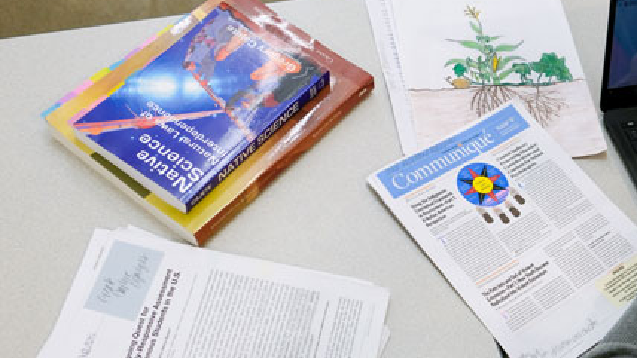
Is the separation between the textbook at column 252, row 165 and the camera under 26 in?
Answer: no
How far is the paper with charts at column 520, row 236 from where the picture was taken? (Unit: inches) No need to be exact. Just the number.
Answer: 42
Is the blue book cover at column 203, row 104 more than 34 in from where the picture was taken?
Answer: yes
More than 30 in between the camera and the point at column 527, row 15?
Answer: yes
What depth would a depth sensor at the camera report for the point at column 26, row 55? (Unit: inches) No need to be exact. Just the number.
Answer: 45
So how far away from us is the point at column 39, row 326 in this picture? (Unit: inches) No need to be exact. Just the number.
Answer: 39
